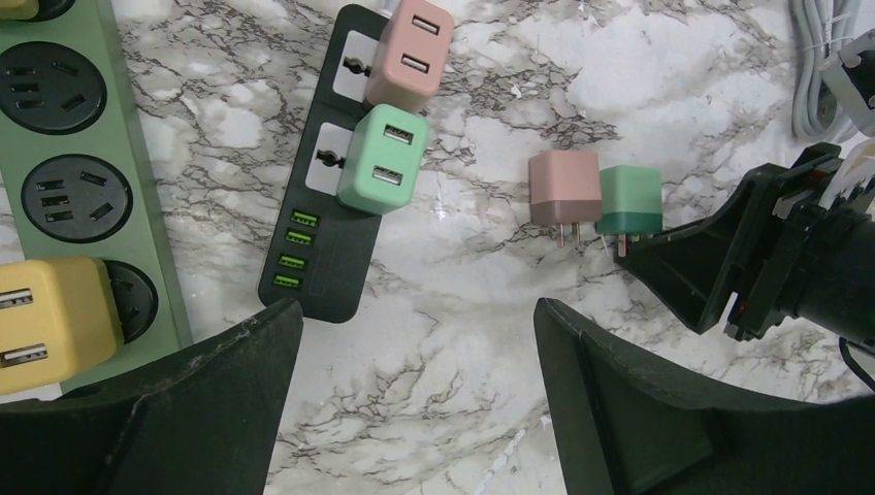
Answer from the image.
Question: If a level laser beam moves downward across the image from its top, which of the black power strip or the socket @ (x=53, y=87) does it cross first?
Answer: The socket

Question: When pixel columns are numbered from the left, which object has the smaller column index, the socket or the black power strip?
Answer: The socket

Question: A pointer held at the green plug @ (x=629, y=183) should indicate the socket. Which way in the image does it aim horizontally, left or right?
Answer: Left

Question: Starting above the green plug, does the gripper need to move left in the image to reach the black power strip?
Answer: Yes

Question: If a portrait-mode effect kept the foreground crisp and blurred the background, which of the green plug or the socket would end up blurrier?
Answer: The green plug

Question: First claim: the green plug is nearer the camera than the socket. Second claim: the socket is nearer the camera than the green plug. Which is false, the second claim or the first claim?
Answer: The first claim

